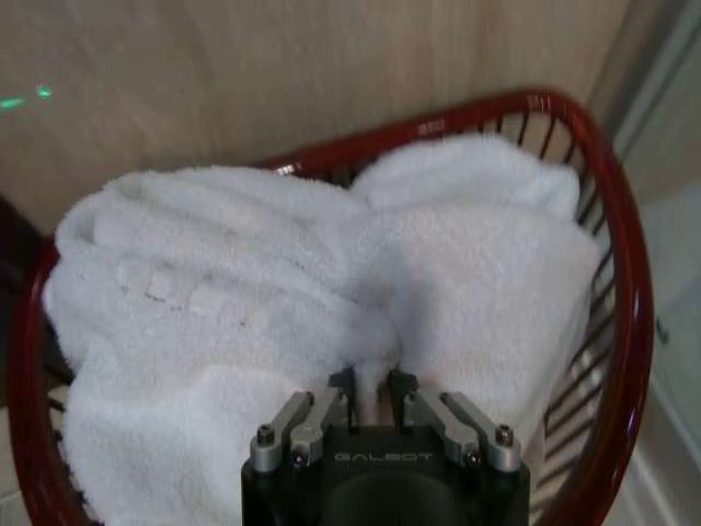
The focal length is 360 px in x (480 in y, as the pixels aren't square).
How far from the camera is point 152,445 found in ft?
0.64

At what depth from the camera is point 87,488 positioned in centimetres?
19.8

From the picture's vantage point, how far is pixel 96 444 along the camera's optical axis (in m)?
0.20

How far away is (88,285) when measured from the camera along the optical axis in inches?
8.56

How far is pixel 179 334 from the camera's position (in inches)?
8.03

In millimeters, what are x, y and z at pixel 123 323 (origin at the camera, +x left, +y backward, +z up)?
(139, -210, -25)

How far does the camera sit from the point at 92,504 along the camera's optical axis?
0.20m

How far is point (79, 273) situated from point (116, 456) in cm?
8.9

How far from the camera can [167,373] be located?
202 millimetres

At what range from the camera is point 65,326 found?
22.7 cm

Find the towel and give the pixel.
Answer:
[262,275]

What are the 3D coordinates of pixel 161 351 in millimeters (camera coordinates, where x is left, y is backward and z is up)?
(113, -204, -37)
